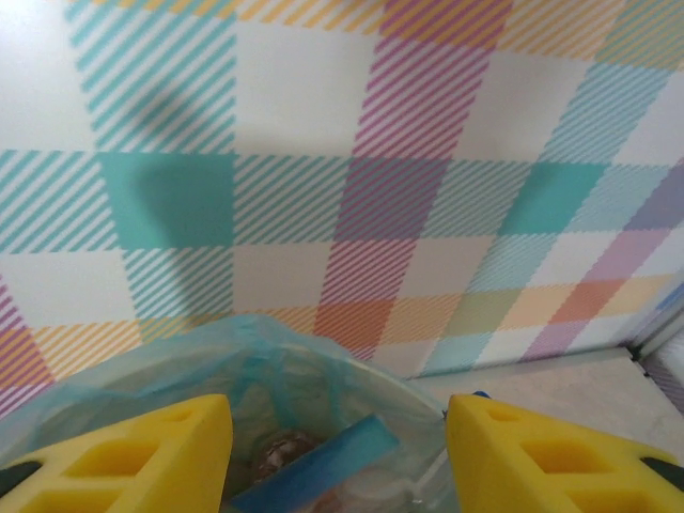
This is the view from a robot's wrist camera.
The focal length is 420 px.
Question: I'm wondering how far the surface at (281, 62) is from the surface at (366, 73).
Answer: 5.7 centimeters

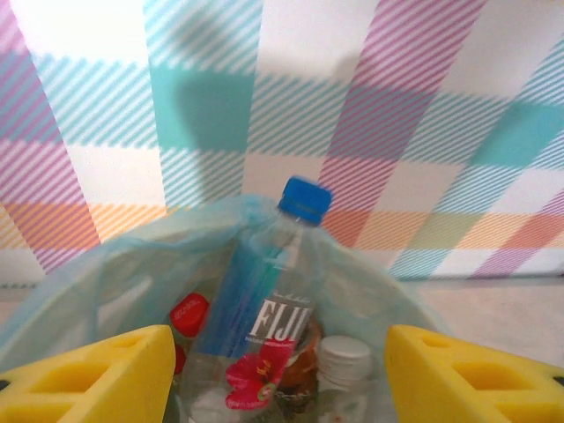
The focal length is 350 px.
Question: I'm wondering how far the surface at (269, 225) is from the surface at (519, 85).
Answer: 29.7 centimeters

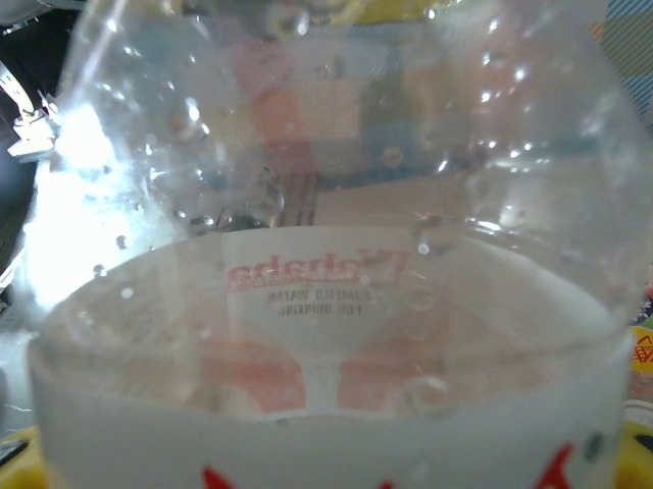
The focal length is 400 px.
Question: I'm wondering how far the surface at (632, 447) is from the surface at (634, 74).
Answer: 71.0 centimeters

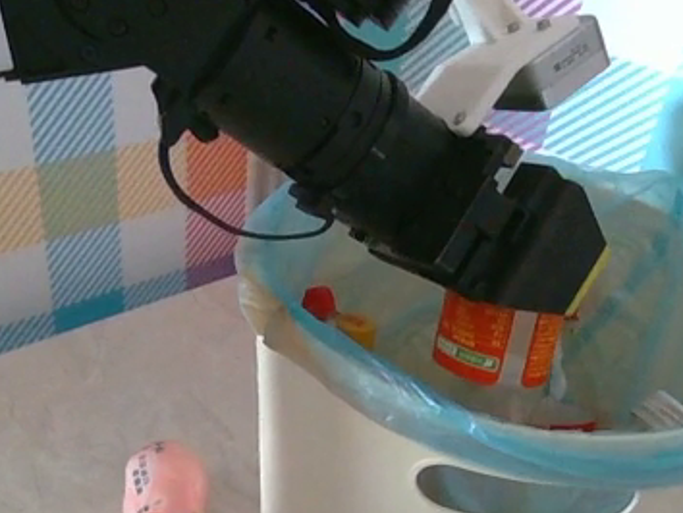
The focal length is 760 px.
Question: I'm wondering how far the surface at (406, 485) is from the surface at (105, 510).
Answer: 37.8 centimeters

